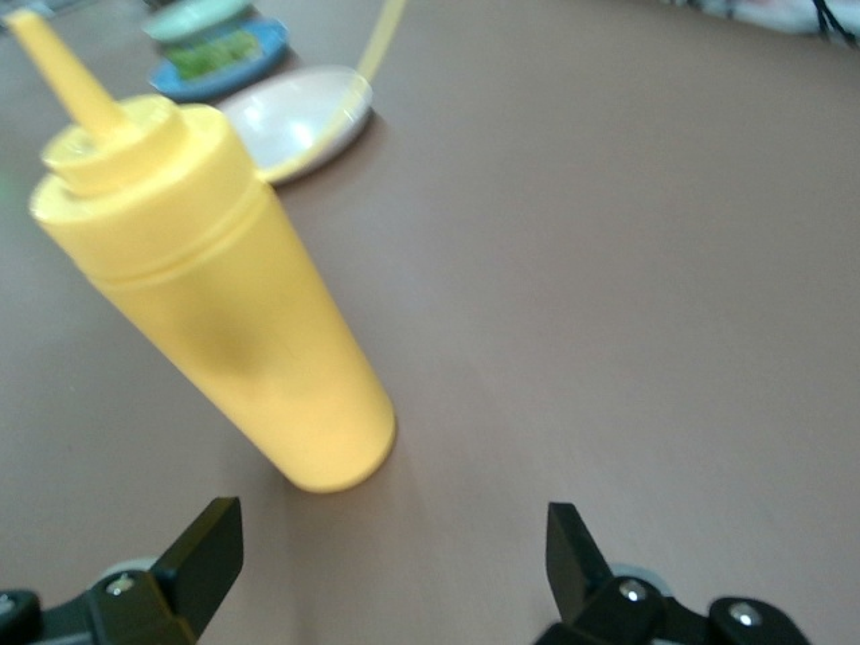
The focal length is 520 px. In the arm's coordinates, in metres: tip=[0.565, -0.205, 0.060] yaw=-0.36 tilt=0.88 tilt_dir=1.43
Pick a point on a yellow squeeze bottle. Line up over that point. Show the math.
Yellow squeeze bottle: pixel (153, 198)
Where the gripper would land: (446, 572)
Error right in the picture ≈ -0.037 m
Error up in the picture ≈ 0.049 m
Picture right, in the arm's axes = (cos(yaw), sin(yaw)) = (cos(-0.36), sin(-0.36)) = (0.936, -0.352)
Picture up, in the arm's axes = (-sin(yaw), cos(yaw)) = (0.352, 0.936)
Move = error right · picture right + error up · picture up = -0.037 · (0.936, -0.352) + 0.049 · (0.352, 0.936) = (-0.017, 0.059) m
Goal = tip + move = (0.565, -0.205) + (-0.017, 0.059) = (0.548, -0.146) m
Length of the move = √((-0.017)² + 0.059²) = 0.061 m
Lined up before moving (within 0.02 m)? 0.061 ≥ 0.02, so no
